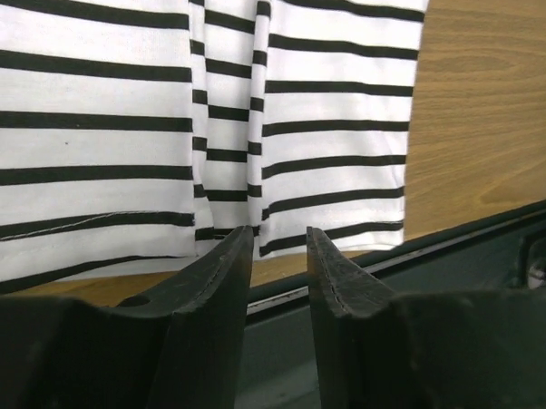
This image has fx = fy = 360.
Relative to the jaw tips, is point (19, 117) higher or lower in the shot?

higher

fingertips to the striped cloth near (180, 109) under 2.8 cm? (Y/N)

N

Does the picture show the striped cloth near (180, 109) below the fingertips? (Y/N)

N

